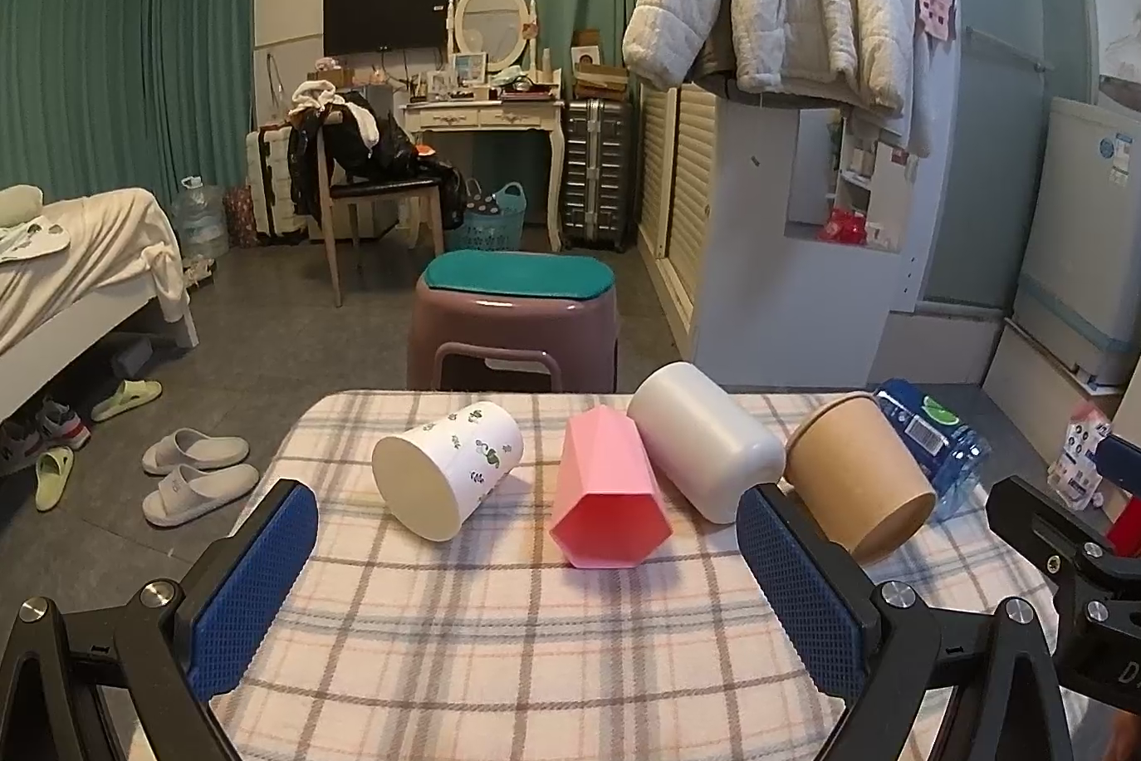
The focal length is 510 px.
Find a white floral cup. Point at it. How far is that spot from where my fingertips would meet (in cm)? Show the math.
Where the fingertips would meet: pixel (524, 474), depth ≈ 13.1 cm
White floral cup: pixel (448, 468), depth ≈ 27.4 cm
Forward = object depth - fingertip depth = 27.4 - 13.1 = 14.3 cm
Right of the fingertips ≈ -4.2 cm
Down from the fingertips ≈ 3.5 cm
Total distance = √(forward² + right² + down²) = √(14.3² + (-4.2)² + 3.5²) = 15.3 cm
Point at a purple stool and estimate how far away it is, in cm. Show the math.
Pixel: (516, 316)
Edges: (412, 318), (618, 323)
Span in pixels = √((618 - 412)² + (323 - 318)²) = 206 px
Physical span ≈ 32.3 cm
Distance from the camera = focal length × physical span / span in pixels = 510 × 32.3 / 206 = 80.0 cm
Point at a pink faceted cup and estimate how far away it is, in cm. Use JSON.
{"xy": [608, 488], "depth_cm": 25.7}
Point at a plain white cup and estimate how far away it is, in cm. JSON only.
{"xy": [703, 439], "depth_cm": 29.6}
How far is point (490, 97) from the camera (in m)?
2.16
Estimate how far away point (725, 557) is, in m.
0.28
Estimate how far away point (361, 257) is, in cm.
232.3
